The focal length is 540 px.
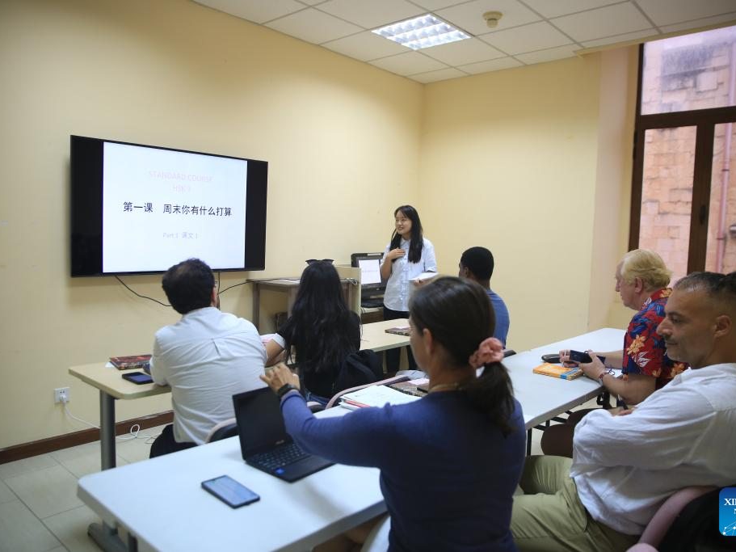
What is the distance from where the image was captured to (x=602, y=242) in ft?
15.8

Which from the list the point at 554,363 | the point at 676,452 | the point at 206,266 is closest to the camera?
the point at 676,452

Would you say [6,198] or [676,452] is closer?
[676,452]

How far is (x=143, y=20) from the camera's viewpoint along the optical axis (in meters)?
3.46

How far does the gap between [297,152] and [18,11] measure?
2066mm

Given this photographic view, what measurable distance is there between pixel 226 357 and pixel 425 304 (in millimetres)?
1115

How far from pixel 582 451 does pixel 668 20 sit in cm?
352

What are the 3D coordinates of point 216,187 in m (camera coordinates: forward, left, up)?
(3.86, 1.08, 0.64)

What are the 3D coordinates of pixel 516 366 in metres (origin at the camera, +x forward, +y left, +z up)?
(2.74, -0.76, -0.46)

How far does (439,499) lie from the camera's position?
1.09 m

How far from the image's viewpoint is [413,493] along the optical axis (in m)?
1.11

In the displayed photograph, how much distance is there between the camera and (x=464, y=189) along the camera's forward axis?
547cm

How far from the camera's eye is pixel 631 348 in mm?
2092

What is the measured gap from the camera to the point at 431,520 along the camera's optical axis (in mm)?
1107

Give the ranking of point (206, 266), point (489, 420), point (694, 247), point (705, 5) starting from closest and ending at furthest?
point (489, 420)
point (206, 266)
point (705, 5)
point (694, 247)

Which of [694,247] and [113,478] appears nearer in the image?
[113,478]

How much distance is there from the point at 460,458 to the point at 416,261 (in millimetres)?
3414

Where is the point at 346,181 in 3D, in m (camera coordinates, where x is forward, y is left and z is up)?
(4.93, 0.20, 0.87)

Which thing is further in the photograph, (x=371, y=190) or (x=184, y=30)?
(x=371, y=190)

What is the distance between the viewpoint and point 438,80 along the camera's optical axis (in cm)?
558

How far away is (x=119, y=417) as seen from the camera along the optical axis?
3.54m

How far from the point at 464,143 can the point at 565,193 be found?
45.7 inches

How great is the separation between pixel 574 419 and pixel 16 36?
11.9ft
